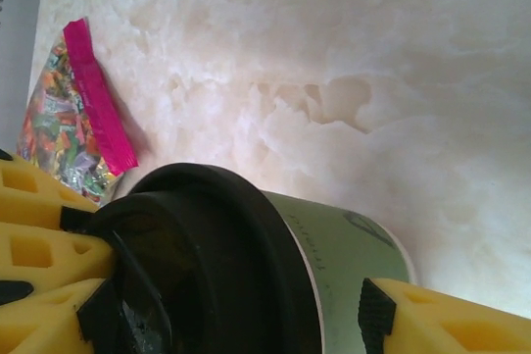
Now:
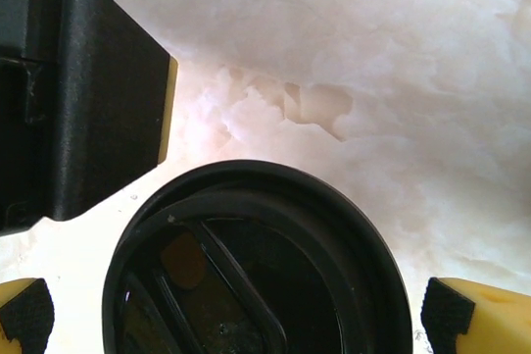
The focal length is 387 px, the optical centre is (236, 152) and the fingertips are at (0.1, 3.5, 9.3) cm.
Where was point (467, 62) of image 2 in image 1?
[492, 6]
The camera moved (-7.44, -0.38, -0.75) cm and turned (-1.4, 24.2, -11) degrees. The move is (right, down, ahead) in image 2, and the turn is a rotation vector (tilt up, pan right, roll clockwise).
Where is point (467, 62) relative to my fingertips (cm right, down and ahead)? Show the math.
In image 1: (492, 6)
Lens distortion: small
Without the rotation = (492, 6) rotated by (1.4, -24.2, 11) degrees = (320, 50)
Parallax in x = 320 − 467 = -147 px
Pixels from centre = 320 − 236 = 84 px
Depth = (focal length × move right − pixels from centre × move ahead) ÷ parallax = (387 × (-7.44) − 84 × (-0.75)) ÷ (-147) = (-2879.28 − (-63)) ÷ (-147) = -2816.28 ÷ (-147) = 19.2 cm
Right of the camera = (x − centre x) × depth ÷ focal length = (467 − 236) × 19.2 ÷ 387 = 11.5 cm
Down from the camera = (y − centre y) × depth ÷ focal length = (62 − 152) × 19.2 ÷ 387 = -4.5 cm
From the fingertips = (right, down, depth) − fingertips = (11.5, -4.5, 19.2) − (0.1, 3.5, 9.3) = (11.4, -8.0, 9.9) cm
Between the fingers? no
